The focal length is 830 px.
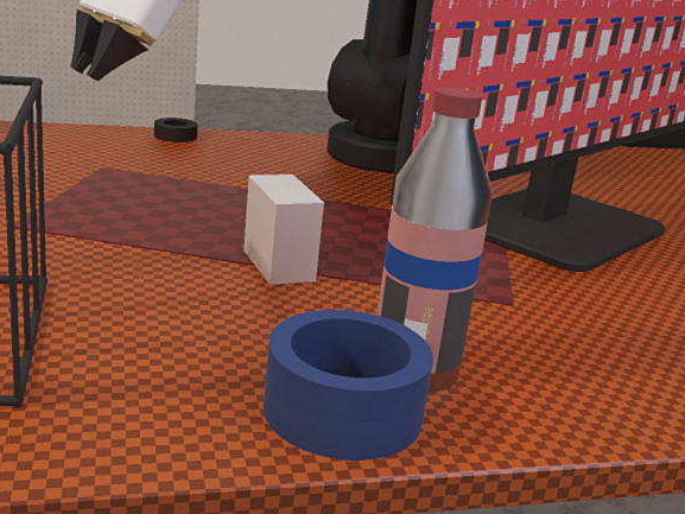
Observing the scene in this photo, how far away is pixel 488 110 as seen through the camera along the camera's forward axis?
731 millimetres

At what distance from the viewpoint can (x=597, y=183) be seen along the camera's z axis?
3.689 feet

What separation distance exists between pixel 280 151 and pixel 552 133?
1.302 ft

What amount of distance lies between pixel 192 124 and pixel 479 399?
26.47 inches

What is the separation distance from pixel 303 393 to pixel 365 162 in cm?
60.8

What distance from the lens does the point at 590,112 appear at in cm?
88.4

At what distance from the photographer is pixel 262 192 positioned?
708 mm

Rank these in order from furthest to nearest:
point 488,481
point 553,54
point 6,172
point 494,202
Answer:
point 494,202 > point 553,54 > point 488,481 > point 6,172

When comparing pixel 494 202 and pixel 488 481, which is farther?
pixel 494 202

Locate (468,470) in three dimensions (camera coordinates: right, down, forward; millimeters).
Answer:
(75, 127, 497)

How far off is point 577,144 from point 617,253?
124 millimetres

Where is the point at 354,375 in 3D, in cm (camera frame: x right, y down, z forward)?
(0.8, 8.1, 57.3)

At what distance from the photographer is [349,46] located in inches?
42.54

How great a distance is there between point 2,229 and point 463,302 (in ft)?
1.45

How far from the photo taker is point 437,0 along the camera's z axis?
62.5cm

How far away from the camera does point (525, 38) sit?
0.74m

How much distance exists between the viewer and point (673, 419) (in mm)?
578

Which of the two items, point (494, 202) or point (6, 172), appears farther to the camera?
point (494, 202)

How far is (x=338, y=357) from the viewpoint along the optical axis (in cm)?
56.9

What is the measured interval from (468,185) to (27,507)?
1.026 ft

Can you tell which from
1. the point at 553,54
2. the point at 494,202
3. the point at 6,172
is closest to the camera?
the point at 6,172

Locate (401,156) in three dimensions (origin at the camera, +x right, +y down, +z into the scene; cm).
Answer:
(4.7, -8.0, 66.3)
